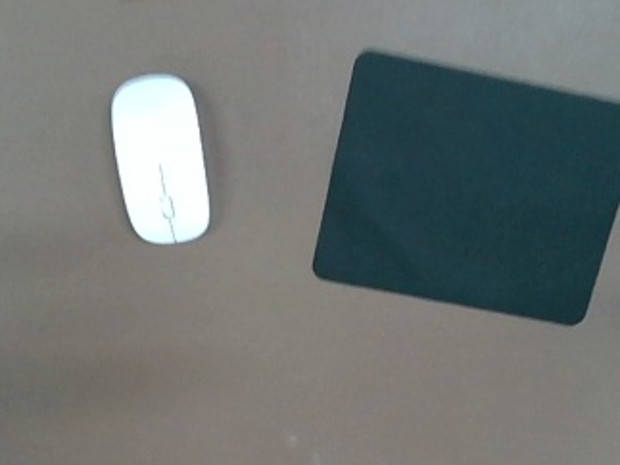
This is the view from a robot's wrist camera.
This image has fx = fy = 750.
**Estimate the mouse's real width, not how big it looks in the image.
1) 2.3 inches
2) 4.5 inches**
1

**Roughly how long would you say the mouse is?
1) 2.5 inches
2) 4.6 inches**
2

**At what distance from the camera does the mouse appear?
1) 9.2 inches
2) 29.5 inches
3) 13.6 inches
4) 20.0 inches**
4

